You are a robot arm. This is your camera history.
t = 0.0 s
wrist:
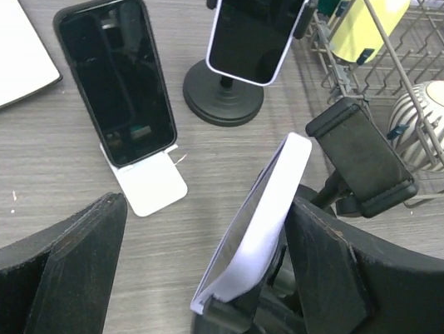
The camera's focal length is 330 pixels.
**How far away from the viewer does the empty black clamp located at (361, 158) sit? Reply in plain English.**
That's 0.212 m.

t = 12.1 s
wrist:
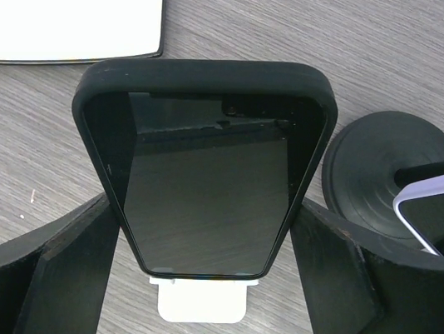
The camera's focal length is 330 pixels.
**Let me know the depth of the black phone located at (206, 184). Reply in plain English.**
Looks like 0.118 m.

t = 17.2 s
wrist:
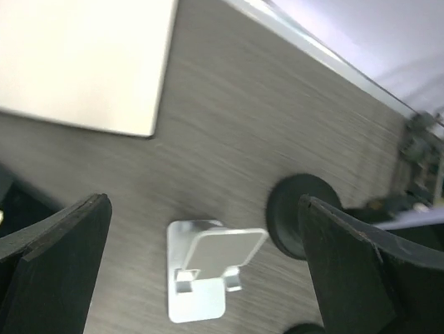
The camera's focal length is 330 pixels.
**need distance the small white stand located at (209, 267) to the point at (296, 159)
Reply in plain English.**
0.207 m

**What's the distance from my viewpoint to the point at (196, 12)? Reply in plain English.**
It's about 0.430 m away.

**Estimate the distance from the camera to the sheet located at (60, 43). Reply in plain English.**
Looks like 0.351 m.

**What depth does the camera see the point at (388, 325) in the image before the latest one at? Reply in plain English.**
Estimated at 0.073 m.

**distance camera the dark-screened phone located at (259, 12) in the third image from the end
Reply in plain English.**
Depth: 0.288 m.

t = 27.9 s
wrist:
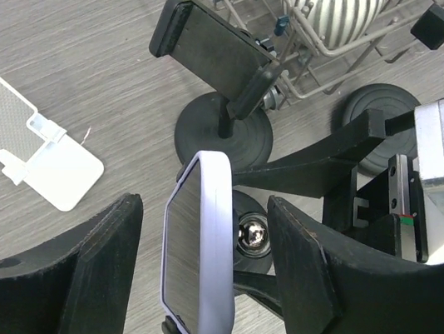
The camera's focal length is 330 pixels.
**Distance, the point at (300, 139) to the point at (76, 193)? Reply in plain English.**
Looks like 0.259 m.

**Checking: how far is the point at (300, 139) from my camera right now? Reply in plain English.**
Close to 0.388 m.

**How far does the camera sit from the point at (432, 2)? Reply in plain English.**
0.453 m.

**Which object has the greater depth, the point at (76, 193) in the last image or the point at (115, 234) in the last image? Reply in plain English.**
The point at (76, 193) in the last image is further away.

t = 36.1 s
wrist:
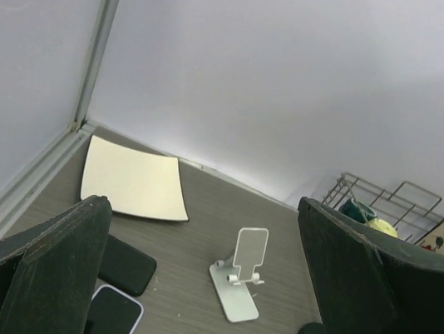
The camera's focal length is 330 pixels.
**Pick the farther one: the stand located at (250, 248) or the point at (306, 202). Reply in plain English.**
The stand located at (250, 248) lies farther out.

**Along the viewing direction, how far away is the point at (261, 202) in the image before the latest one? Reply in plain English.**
About 0.366 m from the camera.

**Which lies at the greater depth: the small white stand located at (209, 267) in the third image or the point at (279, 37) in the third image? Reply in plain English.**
The point at (279, 37) in the third image is farther.

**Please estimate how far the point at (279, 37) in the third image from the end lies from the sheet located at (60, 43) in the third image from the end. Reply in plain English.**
Somewhere around 0.289 m.

